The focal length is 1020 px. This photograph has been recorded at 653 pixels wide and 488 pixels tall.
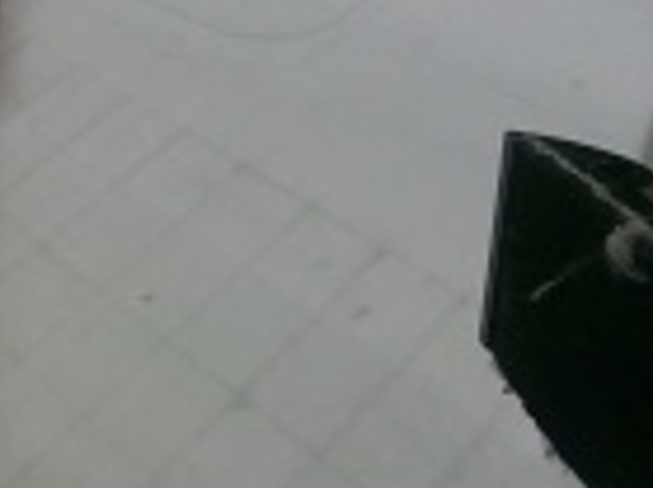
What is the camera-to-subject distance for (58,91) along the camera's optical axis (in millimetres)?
258

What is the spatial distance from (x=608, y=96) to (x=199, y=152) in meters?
0.099

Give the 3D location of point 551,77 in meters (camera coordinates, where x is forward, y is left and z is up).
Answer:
(0.267, -0.054, 0.042)

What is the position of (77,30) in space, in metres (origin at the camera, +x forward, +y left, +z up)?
(0.274, 0.068, 0.059)

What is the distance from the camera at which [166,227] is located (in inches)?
9.10

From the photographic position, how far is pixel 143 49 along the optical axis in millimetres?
270

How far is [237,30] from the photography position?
276mm

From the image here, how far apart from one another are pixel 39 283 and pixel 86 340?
1.9 centimetres

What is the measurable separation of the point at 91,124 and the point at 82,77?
0.018m

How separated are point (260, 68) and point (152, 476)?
0.117 metres

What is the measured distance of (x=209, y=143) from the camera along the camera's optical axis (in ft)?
0.815

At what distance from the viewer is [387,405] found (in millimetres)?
206

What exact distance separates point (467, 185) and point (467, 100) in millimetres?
28

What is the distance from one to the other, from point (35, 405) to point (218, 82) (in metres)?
0.102

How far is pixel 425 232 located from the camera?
23.4 centimetres

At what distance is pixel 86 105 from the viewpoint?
0.838ft

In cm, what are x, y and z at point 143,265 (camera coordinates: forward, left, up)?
(22.4, 4.0, -0.5)

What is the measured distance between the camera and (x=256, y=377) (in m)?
0.208
